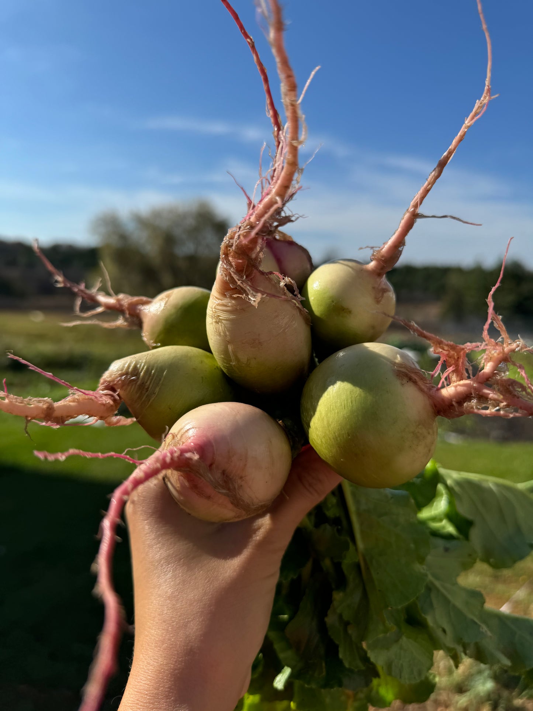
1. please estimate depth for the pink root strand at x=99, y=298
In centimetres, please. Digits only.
44.0
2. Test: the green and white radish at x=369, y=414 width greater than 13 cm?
no
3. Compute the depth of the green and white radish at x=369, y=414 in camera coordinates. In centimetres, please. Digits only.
29.4
